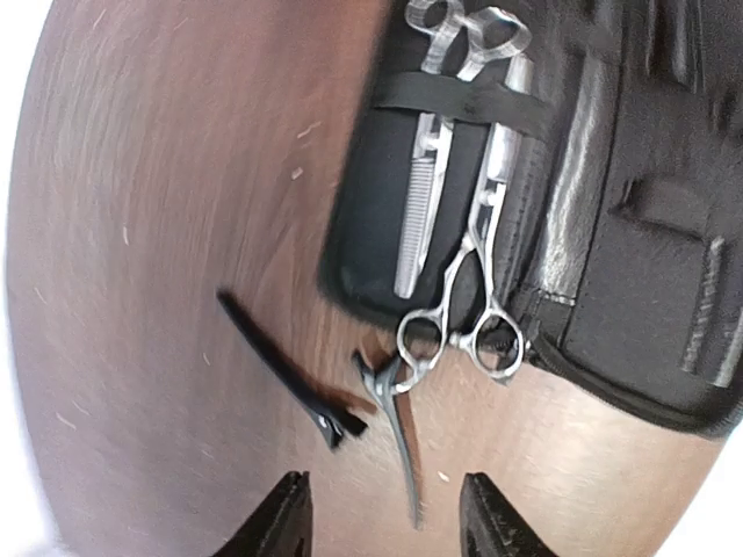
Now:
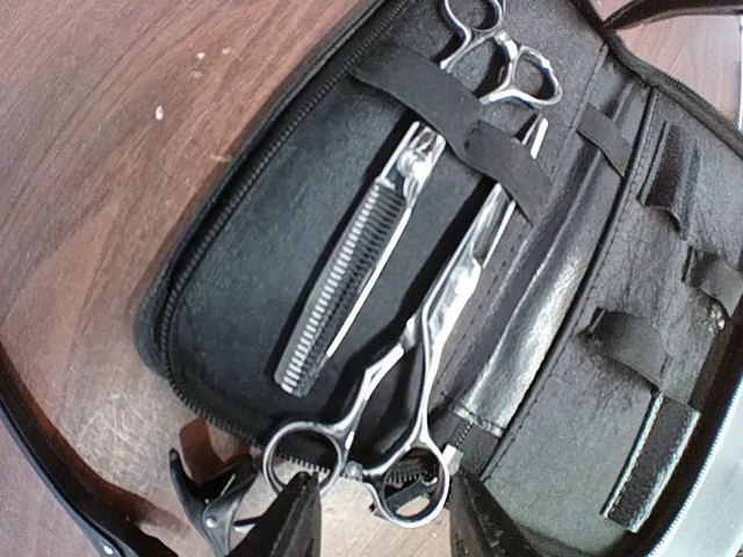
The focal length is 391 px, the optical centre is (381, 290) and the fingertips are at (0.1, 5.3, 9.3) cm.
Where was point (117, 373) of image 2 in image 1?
[318, 314]
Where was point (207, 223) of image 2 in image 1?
[334, 219]
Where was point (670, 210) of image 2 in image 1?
[673, 71]
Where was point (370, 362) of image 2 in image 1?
[446, 266]
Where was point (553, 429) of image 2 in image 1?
[615, 293]
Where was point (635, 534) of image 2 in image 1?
[724, 389]
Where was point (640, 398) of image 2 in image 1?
[692, 251]
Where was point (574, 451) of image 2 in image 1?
[639, 310]
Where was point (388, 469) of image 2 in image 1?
[475, 335]
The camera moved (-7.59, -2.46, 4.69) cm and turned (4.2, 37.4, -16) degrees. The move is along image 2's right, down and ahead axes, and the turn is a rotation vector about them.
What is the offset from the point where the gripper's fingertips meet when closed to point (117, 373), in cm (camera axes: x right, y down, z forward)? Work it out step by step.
In image 1: (318, 314)
Lens distortion: too large to triangulate
Depth by eye: about 9.4 cm
Right of the camera: about -7.6 cm
Down from the camera: about 2.4 cm
From the fingertips = (right, down, depth) - fingertips = (-7.6, 2.4, 9.4) - (0.1, 5.3, 9.3) = (-7.7, -2.9, 0.1) cm
Between the fingers? no
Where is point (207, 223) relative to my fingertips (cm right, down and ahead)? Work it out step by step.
In image 1: (334, 219)
Lens distortion: significant, but it mostly cancels in the depth
With the camera's turn undone = (334, 219) rotated by (-4.2, -37.4, 16) degrees = (39, 171)
Shift in x = 39 - 207 = -168 px
Pixels from centre = 39 - 381 = -342 px
Depth = (focal length * move right - pixels from centre * move ahead) / shift = (391 * (-7.59) - (-342) * 4.69) / (-168) = (-2967.69 - (-1603.98)) / (-168) = -1363.71 / (-168) = 8.1 cm
Right of the camera: about -3.9 cm
Down from the camera: about -1.5 cm
From the fingertips = (right, down, depth) - fingertips = (-3.9, -1.5, 8.1) - (0.1, 5.3, 9.3) = (-4.0, -6.8, -1.2) cm
Between the fingers? no
